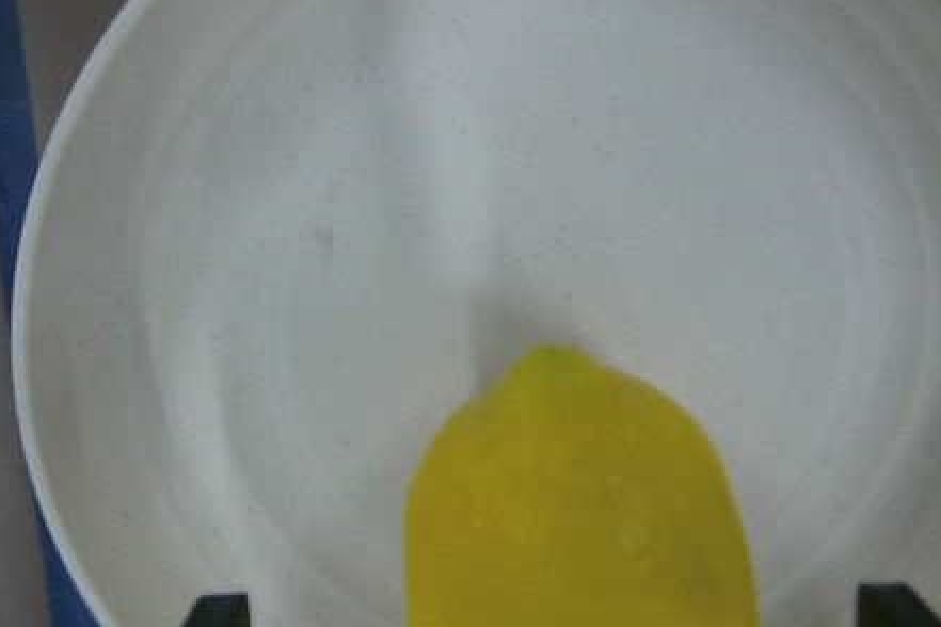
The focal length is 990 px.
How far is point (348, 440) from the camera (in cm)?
19.9
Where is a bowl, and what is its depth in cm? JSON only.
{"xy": [632, 67], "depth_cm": 18.5}
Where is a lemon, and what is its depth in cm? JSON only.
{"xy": [585, 606], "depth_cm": 14.5}
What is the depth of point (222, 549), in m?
0.20
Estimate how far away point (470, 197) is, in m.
0.19
